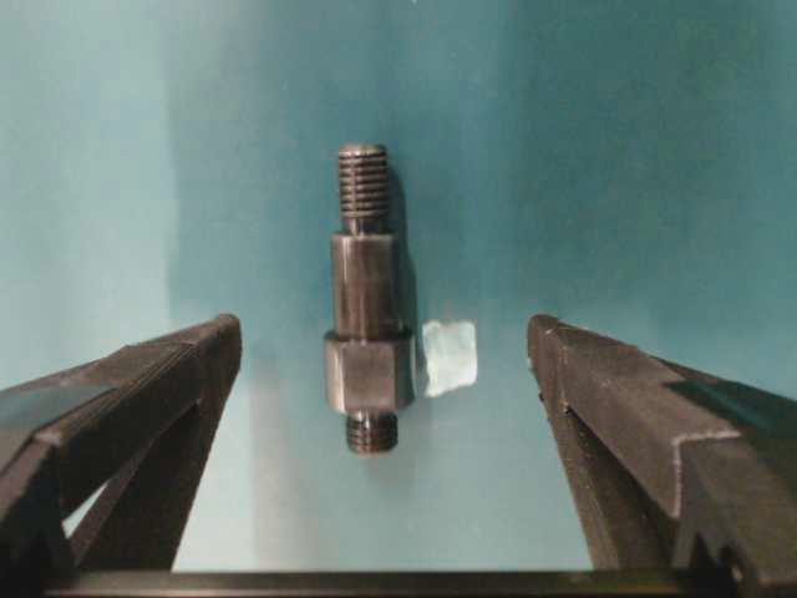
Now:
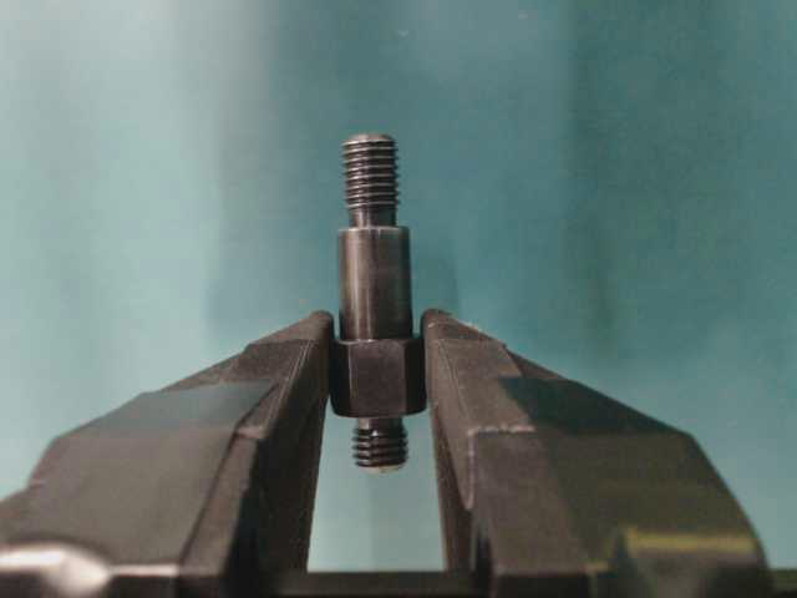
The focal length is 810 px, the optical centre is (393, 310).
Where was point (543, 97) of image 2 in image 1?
[558, 68]
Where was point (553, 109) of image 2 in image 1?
[568, 81]
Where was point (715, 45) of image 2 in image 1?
[749, 21]
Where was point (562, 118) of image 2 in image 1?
[576, 93]
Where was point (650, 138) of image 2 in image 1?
[669, 120]
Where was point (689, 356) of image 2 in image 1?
[684, 350]
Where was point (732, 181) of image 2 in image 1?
[750, 171]
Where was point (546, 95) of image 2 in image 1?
[561, 65]
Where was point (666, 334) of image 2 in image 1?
[664, 326]
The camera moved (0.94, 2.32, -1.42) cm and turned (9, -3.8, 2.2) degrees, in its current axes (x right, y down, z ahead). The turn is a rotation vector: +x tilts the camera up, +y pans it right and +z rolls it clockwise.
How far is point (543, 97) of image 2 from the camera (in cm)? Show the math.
In image 1: (558, 68)
Lens distortion: small
Without the rotation = (558, 68) rotated by (-9, 3.8, -2.2) degrees = (601, 192)
Shift in y = 192 - 97 = 95 px
Pixels from centre = 192 - 310 = -118 px
Depth = (focal length · move down - pixels from centre · move ahead) / shift = (810 · 2.32 - (-118) · (-1.42)) / 95 = (1879.2 - 167.56) / 95 = 1711.64 / 95 = 18.0 cm
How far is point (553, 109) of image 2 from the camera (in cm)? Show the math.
In image 1: (568, 81)
Lens distortion: small
Without the rotation = (568, 81) rotated by (-9, 3.8, -2.2) degrees = (612, 204)
Shift in y = 204 - 109 = 95 px
Pixels from centre = 204 - 310 = -106 px
Depth = (focal length · move down - pixels from centre · move ahead) / shift = (810 · 2.32 - (-106) · (-1.42)) / 95 = (1879.2 - 150.52) / 95 = 1728.68 / 95 = 18.2 cm
